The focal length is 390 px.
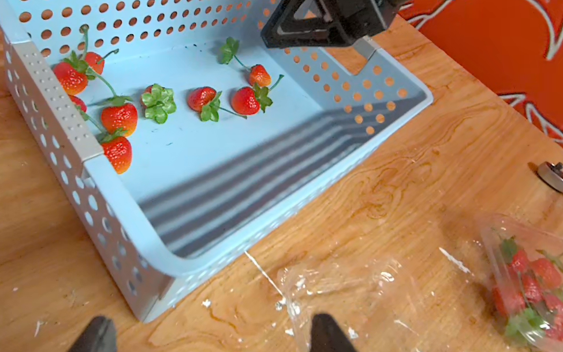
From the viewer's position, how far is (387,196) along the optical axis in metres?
0.383

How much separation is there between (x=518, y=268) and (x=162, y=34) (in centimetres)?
34.1

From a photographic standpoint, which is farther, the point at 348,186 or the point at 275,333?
the point at 348,186

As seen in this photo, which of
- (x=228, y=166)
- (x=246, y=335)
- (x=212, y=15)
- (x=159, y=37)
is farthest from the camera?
(x=212, y=15)

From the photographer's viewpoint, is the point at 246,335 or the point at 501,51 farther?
the point at 501,51

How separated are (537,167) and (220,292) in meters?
0.468

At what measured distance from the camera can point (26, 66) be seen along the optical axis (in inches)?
7.02

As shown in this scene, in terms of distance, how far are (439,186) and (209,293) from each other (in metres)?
0.277

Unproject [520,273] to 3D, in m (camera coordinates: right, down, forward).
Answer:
(0.177, 0.065, 0.350)

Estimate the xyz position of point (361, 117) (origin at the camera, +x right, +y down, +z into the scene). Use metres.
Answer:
(0.074, -0.056, 0.392)

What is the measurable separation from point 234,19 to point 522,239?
317 mm

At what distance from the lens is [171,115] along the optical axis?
12.20 inches

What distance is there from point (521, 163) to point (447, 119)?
98 millimetres

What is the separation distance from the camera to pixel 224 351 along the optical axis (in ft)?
0.763

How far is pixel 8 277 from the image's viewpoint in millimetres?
194

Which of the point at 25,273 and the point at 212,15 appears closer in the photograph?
the point at 25,273

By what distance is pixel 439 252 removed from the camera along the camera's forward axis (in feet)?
1.220

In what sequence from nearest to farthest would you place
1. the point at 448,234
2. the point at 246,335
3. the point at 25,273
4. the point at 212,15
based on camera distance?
the point at 25,273 < the point at 246,335 < the point at 212,15 < the point at 448,234

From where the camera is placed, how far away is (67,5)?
24.0cm

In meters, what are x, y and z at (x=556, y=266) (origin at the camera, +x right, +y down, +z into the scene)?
(0.212, 0.062, 0.366)

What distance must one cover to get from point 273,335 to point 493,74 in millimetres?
627

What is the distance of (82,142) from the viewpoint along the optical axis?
17.0cm

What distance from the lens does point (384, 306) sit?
1.015 feet
